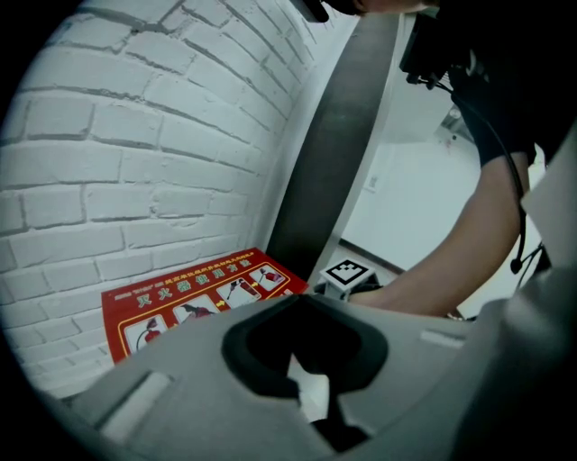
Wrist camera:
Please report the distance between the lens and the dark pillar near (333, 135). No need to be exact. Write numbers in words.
Thirty-six centimetres.
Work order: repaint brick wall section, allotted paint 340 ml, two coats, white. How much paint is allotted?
340 ml
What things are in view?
A white brick wall, a dark grey pillar, a red illustrated sign, a person's arm, a black-and-white square marker and a grey and black gripper are in view.
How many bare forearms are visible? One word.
One
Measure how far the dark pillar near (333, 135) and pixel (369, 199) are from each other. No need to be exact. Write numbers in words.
Two hundred seventy-nine centimetres.
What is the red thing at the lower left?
A sign with pictures and Chinese text
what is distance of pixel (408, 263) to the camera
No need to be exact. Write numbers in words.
Two hundred thirty-nine centimetres.
